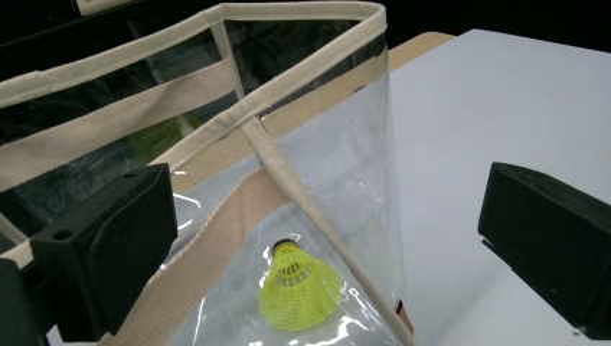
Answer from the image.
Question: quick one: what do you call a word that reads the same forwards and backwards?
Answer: It's called a palindrome.

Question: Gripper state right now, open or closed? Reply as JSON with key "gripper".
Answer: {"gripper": "open"}

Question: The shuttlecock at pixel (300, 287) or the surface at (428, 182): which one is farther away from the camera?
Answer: the surface at (428, 182)

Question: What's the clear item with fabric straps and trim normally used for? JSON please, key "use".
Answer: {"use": "carrying things"}

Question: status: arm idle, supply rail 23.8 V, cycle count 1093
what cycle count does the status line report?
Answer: The status line reports a cycle count of 1093.

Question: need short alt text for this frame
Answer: Gripper near a clear bag and a yellow shuttlecock

